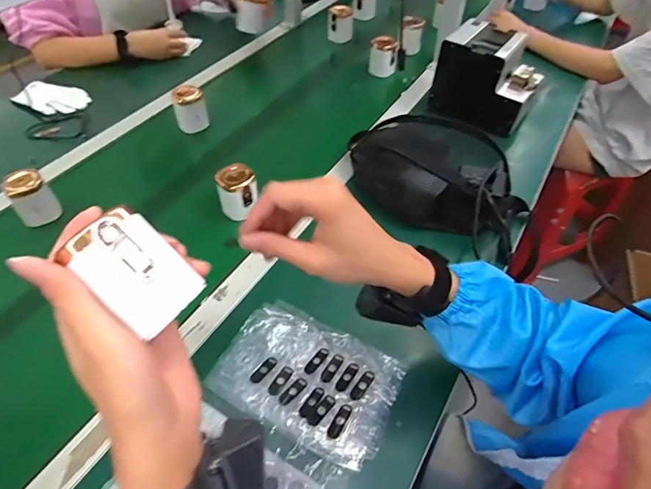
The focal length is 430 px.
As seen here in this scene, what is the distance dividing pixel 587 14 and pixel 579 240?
69.0 cm

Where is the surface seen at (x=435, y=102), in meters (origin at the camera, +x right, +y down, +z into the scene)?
(0.239, -0.310, 0.935)

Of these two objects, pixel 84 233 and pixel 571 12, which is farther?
pixel 571 12

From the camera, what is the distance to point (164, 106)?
0.846 m

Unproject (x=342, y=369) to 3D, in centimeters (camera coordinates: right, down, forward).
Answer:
(2.1, 15.4, 52.6)

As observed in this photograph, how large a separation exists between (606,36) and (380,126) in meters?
0.953

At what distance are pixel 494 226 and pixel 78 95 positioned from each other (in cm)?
89.4

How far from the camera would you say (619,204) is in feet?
4.764

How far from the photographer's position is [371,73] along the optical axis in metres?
1.050

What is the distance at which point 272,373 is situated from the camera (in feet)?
1.682

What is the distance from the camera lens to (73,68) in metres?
1.014

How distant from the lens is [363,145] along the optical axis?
2.542ft

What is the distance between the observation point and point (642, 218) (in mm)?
1394

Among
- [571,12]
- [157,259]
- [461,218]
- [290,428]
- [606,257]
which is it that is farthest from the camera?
[606,257]

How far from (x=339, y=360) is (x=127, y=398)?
32.1 centimetres

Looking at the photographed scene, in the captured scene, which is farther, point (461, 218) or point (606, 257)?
point (606, 257)

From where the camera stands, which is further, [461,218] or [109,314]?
[461,218]

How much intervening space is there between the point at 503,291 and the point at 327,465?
0.250 meters

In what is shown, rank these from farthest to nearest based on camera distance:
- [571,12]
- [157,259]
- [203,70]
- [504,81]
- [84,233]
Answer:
[571,12] > [203,70] > [504,81] > [157,259] > [84,233]

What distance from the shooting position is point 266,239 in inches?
14.04

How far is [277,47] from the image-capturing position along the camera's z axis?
1.291m

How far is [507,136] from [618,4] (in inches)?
25.92

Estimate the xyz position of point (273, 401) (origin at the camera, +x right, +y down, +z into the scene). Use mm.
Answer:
(-60, 180, 490)
